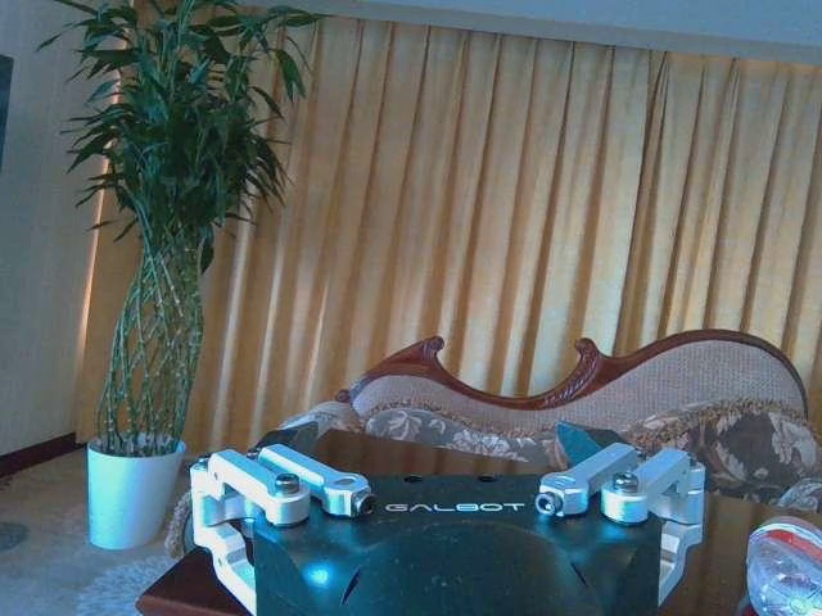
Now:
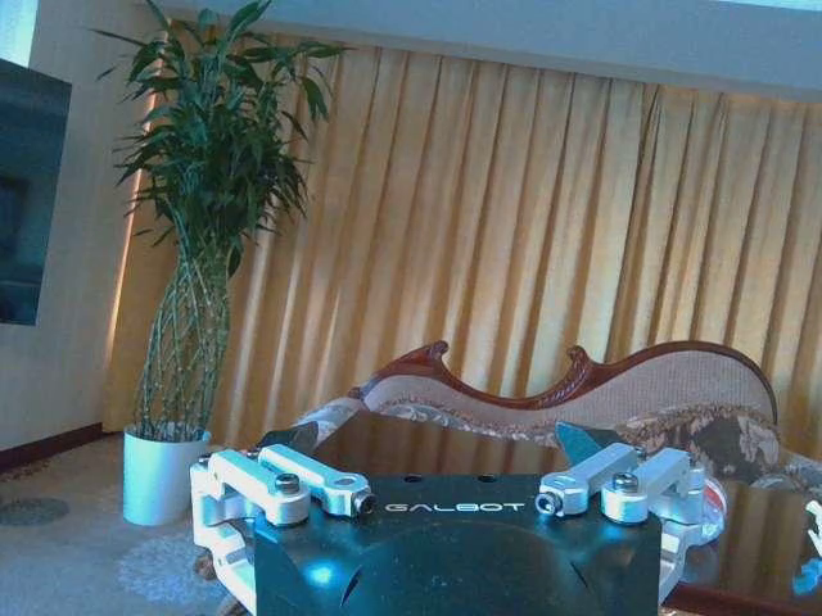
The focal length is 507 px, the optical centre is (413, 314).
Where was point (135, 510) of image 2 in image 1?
[101, 532]
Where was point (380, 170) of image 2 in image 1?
[366, 152]
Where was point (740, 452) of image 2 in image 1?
[773, 453]
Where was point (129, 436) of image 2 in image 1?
[92, 452]
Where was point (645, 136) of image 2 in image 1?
[652, 109]
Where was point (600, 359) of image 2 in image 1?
[609, 353]
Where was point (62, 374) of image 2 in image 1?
[24, 383]
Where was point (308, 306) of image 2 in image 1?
[293, 302]
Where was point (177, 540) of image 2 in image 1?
[148, 566]
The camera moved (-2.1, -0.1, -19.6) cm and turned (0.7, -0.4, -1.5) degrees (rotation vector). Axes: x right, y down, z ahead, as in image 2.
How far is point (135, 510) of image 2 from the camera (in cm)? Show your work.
Same point in image 1: (101, 532)
Lens distortion: small
With the camera's turn undone = (101, 532) rotated by (-0.7, 0.4, 1.5) degrees = (99, 530)
Parallax in x = 99 − 135 = -36 px
Pixels from centre = 99 − 413 = -314 px
Depth = (focal length × move right − pixels from centre × move ahead) ÷ parallax = (507 × (-2.1) − (-314) × (-19.6)) ÷ (-36) = (-1064.7 − 6154.4) ÷ (-36) = -7219.1 ÷ (-36) = 200.5 cm
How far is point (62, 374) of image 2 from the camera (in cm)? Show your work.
Same point in image 1: (24, 383)
Lens distortion: small
With the camera's turn undone = (24, 383) rotated by (-0.7, 0.4, 1.5) degrees = (27, 379)
Parallax in x = 27 − 62 = -35 px
Pixels from centre = 27 − 413 = -386 px
Depth = (focal length × move right − pixels from centre × move ahead) ÷ parallax = (507 × (-2.1) − (-386) × (-19.6)) ÷ (-35) = (-1064.7 − 7565.6) ÷ (-35) = -8630.3 ÷ (-35) = 246.6 cm
